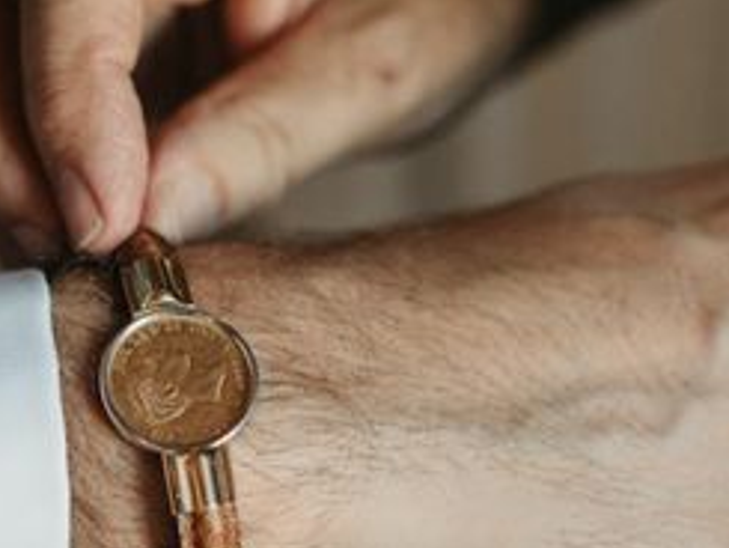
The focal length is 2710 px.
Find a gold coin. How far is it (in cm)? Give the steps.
Position in the image: (180, 382)
Edges: (105, 376), (254, 385)
Size in pixels = sqrt((254 - 105)**2 + (385 - 376)**2) = 149 px
Real size ~ 2.1 cm
Depth = focal length * real size / size in pixels = 2710 * 2.1 / 149 = 38.2 cm
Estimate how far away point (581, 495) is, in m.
0.42
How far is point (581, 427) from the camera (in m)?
0.42
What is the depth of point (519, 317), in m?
0.42
